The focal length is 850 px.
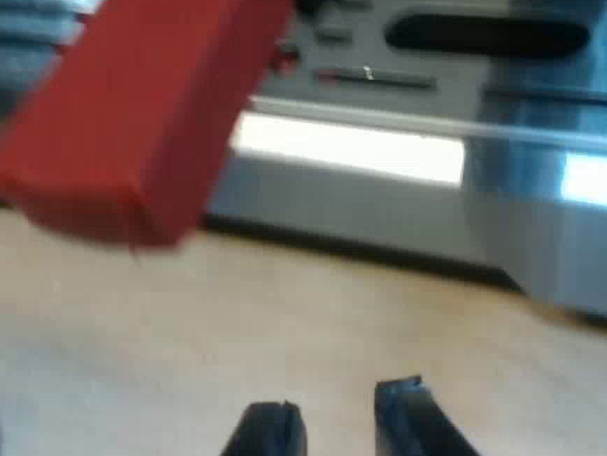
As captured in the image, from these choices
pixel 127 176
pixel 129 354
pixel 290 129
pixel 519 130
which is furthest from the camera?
pixel 129 354

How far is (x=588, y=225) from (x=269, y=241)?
112 millimetres

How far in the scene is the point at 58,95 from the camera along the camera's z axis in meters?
0.13

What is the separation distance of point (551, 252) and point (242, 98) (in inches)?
4.14

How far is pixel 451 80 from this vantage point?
227 mm

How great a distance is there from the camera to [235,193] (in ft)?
0.82

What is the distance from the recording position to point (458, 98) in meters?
0.22

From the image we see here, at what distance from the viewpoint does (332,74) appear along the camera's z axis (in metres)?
0.24

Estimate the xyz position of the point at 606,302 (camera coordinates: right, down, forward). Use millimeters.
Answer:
(76, 19, 214)

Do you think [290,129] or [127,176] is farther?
[290,129]

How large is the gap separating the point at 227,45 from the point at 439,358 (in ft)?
0.44

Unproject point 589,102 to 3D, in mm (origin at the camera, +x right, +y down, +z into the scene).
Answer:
(70, -31, 210)

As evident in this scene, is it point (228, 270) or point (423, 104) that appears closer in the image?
point (423, 104)

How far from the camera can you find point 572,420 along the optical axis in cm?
21.8

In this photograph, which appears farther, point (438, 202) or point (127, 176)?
point (438, 202)

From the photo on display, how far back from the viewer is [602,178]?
0.646ft

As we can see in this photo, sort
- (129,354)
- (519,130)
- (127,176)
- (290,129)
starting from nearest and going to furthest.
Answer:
(127,176) < (519,130) < (290,129) < (129,354)

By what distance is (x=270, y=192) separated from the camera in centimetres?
24.4

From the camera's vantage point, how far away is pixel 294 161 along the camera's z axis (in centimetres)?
23.2

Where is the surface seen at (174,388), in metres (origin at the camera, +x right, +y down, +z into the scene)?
(-0.039, 0.048, 0.254)

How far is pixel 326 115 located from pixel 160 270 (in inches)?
3.47

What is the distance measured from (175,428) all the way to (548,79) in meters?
0.14

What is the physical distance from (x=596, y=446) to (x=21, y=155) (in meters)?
0.16
